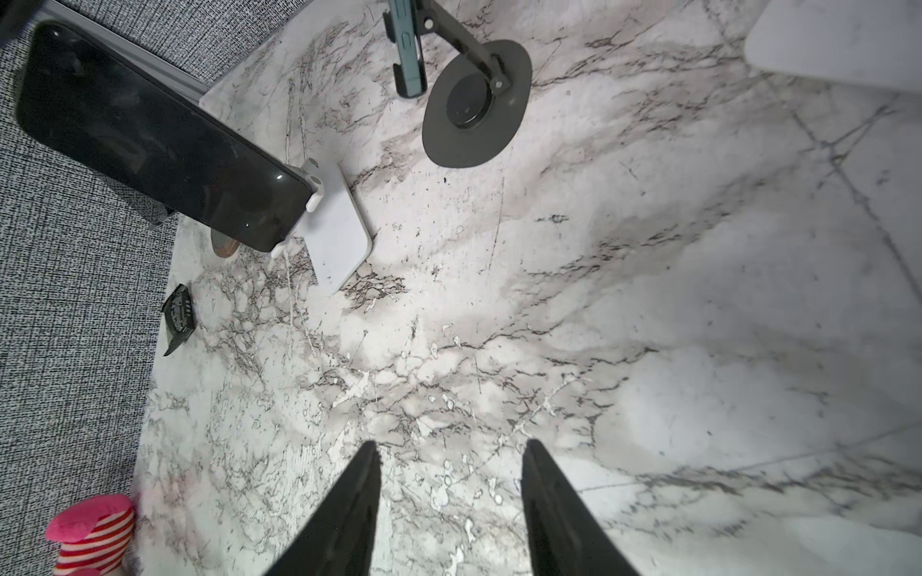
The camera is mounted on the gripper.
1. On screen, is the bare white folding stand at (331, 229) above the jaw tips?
yes
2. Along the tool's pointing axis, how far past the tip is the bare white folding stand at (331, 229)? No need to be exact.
207 millimetres
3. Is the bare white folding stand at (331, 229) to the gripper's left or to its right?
left
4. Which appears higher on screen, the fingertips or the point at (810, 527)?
the fingertips
